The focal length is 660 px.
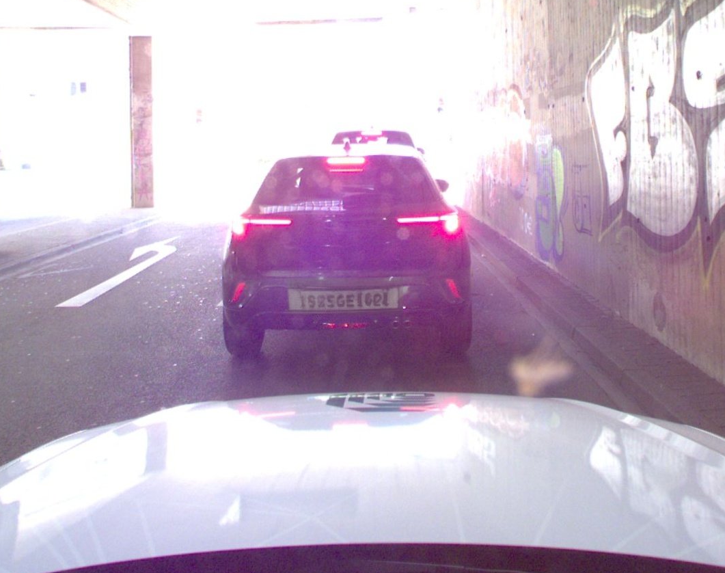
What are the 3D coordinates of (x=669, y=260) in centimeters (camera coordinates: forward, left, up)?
(459, -211, 20)

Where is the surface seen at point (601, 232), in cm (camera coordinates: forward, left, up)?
(582, -211, 48)

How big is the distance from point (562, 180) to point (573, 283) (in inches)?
41.9

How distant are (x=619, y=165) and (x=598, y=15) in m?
1.35

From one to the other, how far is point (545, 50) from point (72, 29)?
14.5 m

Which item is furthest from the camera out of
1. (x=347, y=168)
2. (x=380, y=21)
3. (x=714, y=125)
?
(x=380, y=21)

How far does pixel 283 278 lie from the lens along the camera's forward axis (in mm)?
4554

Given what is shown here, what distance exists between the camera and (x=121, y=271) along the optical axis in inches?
330

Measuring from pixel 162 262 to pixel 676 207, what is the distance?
6449 millimetres

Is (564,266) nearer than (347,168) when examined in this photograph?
No

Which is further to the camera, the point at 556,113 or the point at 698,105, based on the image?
the point at 556,113

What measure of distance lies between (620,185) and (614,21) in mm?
1334

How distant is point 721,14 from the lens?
3.55 metres

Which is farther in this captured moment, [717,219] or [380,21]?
[380,21]

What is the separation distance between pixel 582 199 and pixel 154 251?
6.13 m

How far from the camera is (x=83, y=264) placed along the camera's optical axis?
876cm

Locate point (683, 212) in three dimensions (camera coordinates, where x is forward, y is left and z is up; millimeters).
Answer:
(4289, -2100, 486)

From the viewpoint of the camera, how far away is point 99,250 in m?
9.81

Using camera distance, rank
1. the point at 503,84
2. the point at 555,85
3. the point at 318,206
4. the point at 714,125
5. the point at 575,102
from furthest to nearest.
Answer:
the point at 503,84
the point at 555,85
the point at 575,102
the point at 318,206
the point at 714,125

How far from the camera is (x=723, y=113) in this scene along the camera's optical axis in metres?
3.63

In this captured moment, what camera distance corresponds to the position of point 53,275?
8189 mm

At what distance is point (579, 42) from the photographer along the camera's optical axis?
602cm

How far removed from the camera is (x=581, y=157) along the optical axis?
6218 mm
